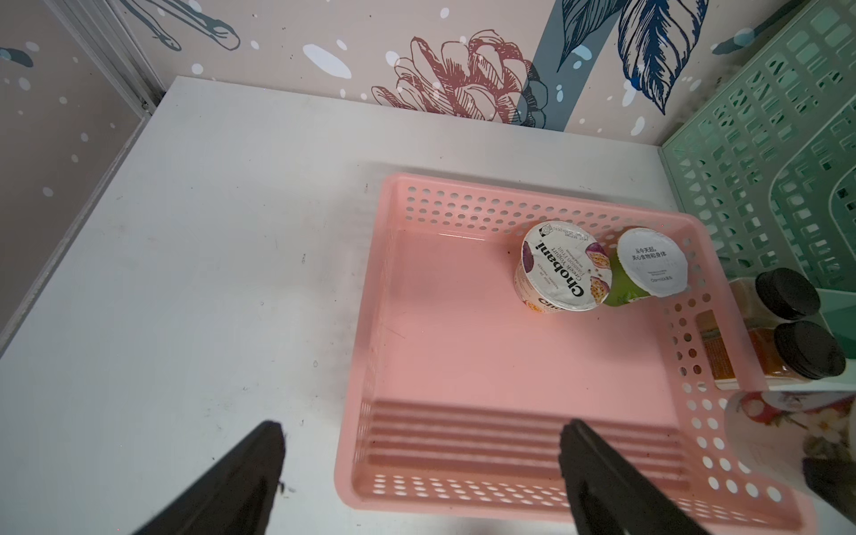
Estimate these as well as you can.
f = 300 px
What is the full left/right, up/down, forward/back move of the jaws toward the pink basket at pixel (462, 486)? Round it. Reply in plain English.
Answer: Looks like 0.03 m to the right, 0.16 m down and 0.07 m forward.
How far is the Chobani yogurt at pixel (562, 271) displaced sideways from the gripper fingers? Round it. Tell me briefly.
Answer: 0.14 m to the right, roughly.
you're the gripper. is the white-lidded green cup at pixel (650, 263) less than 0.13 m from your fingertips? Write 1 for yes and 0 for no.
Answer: 0
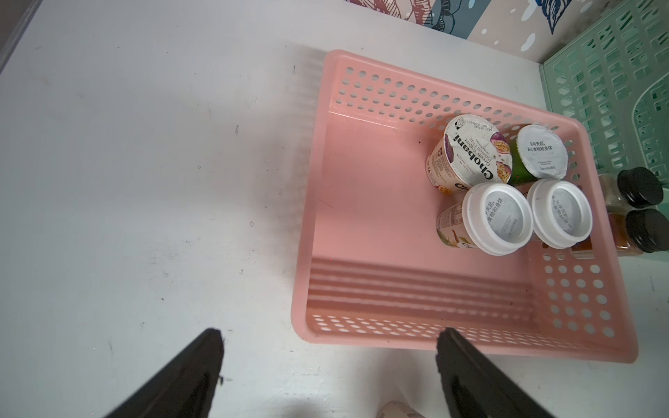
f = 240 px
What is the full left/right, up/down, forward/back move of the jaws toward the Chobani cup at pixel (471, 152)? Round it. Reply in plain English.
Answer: Looks like 0.17 m to the right, 0.01 m up and 0.21 m forward.
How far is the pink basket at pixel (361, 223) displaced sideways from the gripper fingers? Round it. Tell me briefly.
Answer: 0.04 m to the right, roughly.
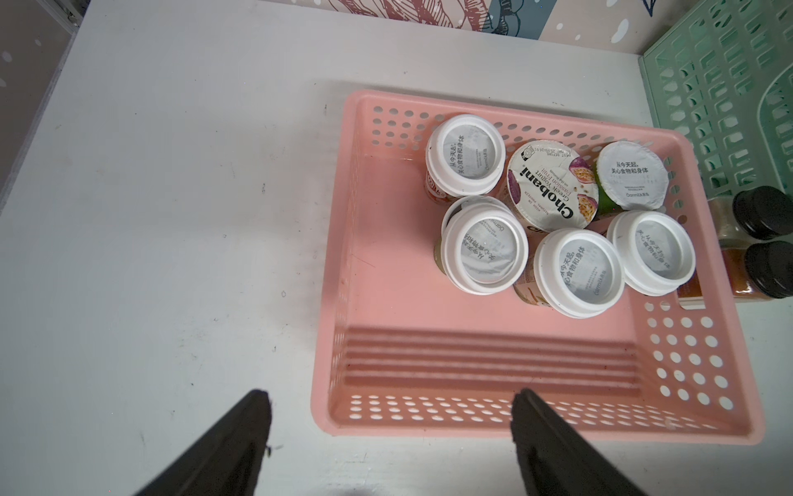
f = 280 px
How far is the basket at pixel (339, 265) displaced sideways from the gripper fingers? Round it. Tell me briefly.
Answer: 0.04 m to the left, roughly.
